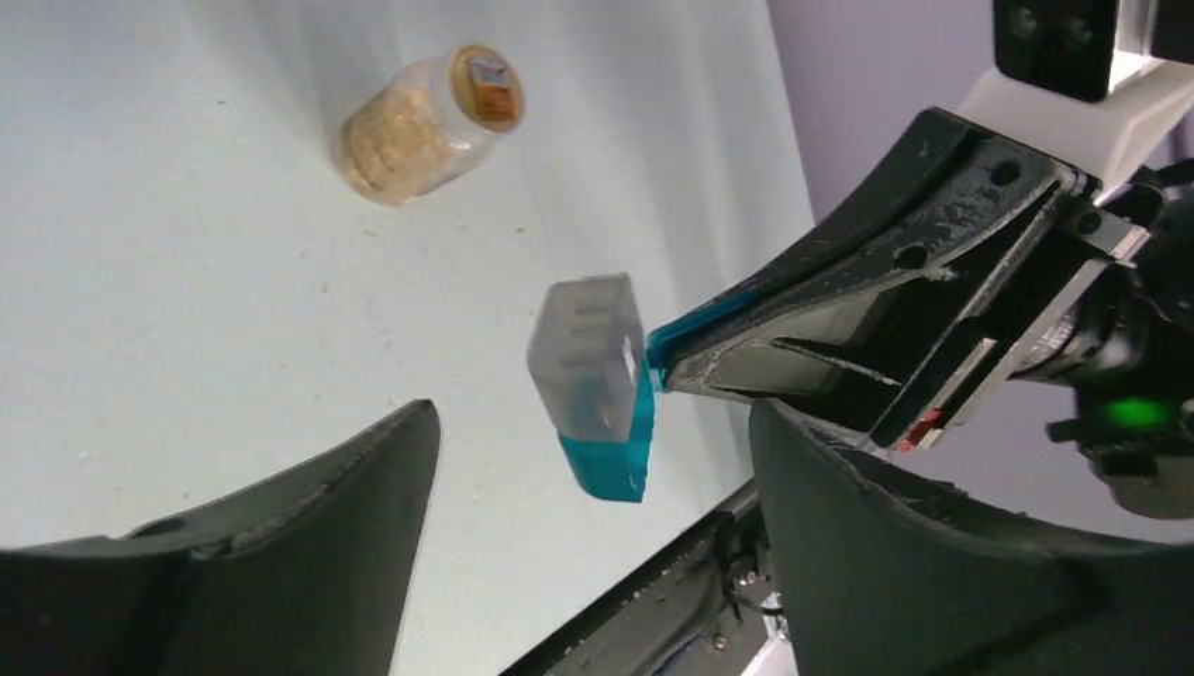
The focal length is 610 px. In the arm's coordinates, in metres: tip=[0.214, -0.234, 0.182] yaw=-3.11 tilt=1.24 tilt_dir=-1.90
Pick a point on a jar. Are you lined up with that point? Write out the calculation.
Jar: at (420, 134)
Where the gripper would land if it went straight down: (590, 416)
Offset right in the picture ~ 0.005 m (measured in the arm's xy plane; from this camera angle, the point appears left of the landing spot)
Offset up in the picture ~ 0.126 m
Picture right, in the arm's axes = (cos(yaw), sin(yaw)) = (cos(-3.11), sin(-3.11)) = (-1.000, -0.032)
Picture up, in the arm's axes = (-sin(yaw), cos(yaw)) = (0.032, -1.000)
Move = offset right * picture right + offset up * picture up = 0.005 * (-1.000, -0.032) + 0.126 * (0.032, -1.000) = (-0.001, -0.126) m
Goal = tip + move = (0.214, -0.234) + (-0.001, -0.126) = (0.213, -0.360) m
Distance to move = sqrt((-0.001)**2 + (-0.126)**2) = 0.126 m
Lined up (within 0.02 m)? 0.126 >= 0.02, so no
